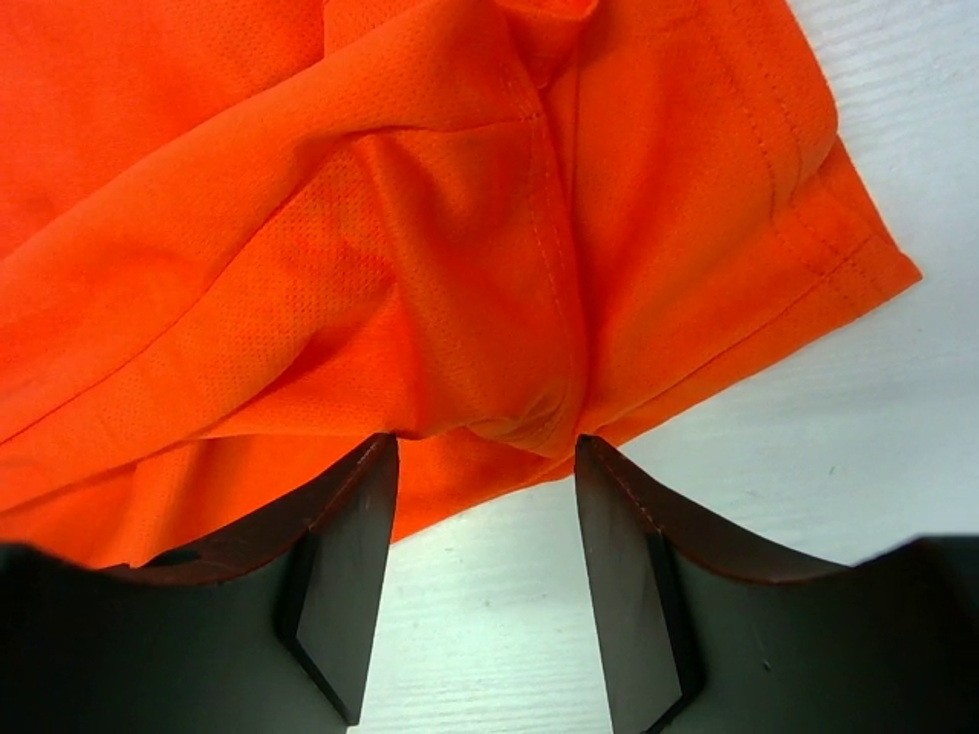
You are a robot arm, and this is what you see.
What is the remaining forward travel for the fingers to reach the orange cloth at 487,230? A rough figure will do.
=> 1 inch along the approach axis.
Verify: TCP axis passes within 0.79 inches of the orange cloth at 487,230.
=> no
